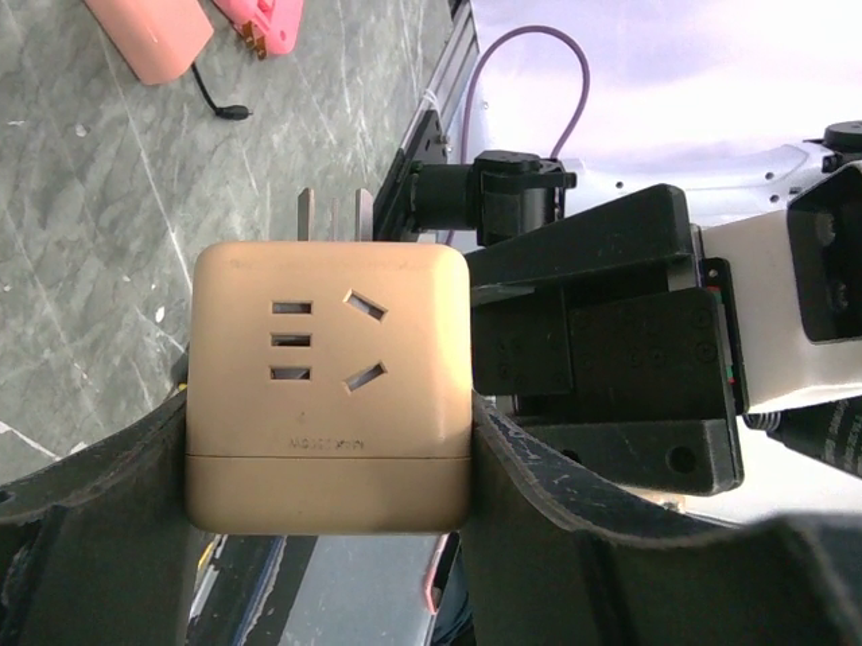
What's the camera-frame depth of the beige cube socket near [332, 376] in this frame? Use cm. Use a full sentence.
Seen from the camera, the beige cube socket near [332, 376] lies at a depth of 11.1 centimetres.
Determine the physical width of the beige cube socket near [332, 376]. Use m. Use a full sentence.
The beige cube socket near [332, 376] has a width of 0.055 metres.
